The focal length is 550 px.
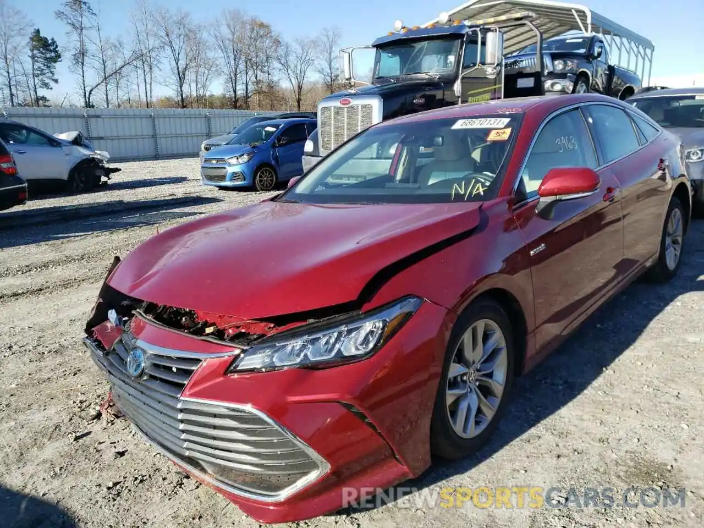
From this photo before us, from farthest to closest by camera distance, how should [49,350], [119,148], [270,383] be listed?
[119,148] > [49,350] > [270,383]

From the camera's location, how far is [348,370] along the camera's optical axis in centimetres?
196

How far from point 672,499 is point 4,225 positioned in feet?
31.5

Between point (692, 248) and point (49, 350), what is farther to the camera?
point (692, 248)

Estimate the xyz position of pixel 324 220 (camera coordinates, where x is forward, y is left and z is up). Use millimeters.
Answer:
(2844, 140, 221)

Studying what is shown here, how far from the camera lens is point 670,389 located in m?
3.17

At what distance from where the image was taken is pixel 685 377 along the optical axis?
3.29 metres

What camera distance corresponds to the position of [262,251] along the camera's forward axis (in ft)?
8.06

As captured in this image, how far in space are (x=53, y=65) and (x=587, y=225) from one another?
162 ft

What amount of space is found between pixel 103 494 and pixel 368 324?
1476 mm

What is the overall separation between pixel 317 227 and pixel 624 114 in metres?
3.06

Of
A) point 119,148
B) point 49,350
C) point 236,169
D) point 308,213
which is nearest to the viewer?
point 308,213

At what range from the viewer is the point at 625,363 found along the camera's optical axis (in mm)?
3488

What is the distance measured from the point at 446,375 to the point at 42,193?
1331 centimetres

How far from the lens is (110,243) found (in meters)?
7.20

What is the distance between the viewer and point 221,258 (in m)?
2.43

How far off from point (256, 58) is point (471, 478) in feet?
176

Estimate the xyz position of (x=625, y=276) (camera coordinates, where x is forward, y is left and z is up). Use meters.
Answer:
(3.91, -1.92, -0.09)

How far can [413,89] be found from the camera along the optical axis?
8.98 metres

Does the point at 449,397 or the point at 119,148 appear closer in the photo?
the point at 449,397

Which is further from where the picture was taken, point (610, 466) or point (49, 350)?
point (49, 350)

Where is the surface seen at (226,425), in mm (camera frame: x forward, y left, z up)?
(1957, 441, -572)

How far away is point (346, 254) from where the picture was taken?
226 centimetres
